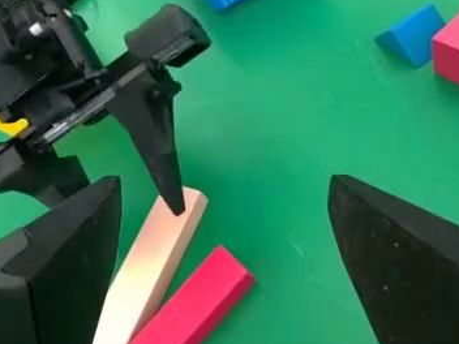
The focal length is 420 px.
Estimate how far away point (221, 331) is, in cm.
22.7
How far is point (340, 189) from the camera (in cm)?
9.9
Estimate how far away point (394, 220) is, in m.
0.077
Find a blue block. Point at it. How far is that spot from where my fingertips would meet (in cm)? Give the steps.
Where the fingertips would meet: pixel (223, 191), depth ≈ 10.9 cm
Blue block: pixel (408, 38), depth ≈ 26.4 cm
Forward = object depth − fingertip depth = 26.4 − 10.9 = 15.5 cm
Right of the fingertips ≈ 13.2 cm
Down from the fingertips ≈ -7.0 cm
Distance = √(forward² + right² + down²) = √(15.5² + 13.2² + (-7.0)²) = 21.5 cm
